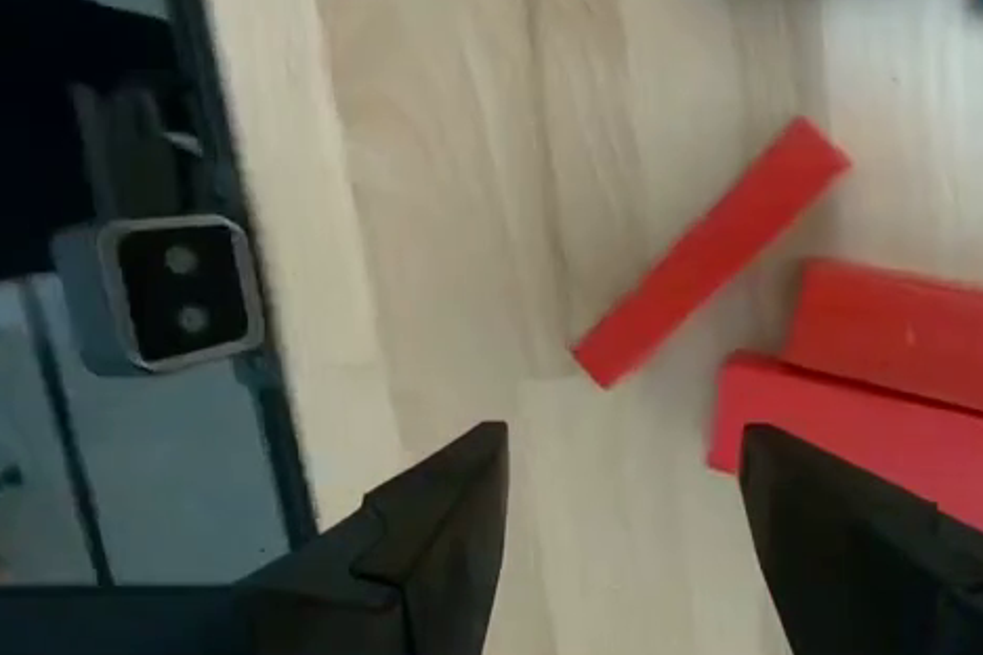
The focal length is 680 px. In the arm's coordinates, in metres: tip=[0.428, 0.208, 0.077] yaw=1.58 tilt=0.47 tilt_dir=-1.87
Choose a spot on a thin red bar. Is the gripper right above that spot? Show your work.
Thin red bar: pixel (710, 257)
Spot straight below the gripper: (734, 345)
Error right in the image ≈ -0.003 m
Error up in the image ≈ 0.025 m
Image right, in the arm's axes = (cos(yaw), sin(yaw)) = (cos(1.58), sin(1.58)) = (-0.009, 1.000)
Image up, in the arm's axes = (-sin(yaw), cos(yaw)) = (-1.000, -0.009)
Move = error right * image right + error up * image up = -0.003 * (-0.009, 1.000) + 0.025 * (-1.000, -0.009) = (-0.025, -0.003) m
Goal = tip + move = (0.428, 0.208) + (-0.025, -0.003) = (0.403, 0.205) m
Length of the move = sqrt((-0.025)^2 + (-0.003)^2) = 0.025 m
Lined up (within 0.02 m)? 0.025 >= 0.02, so no
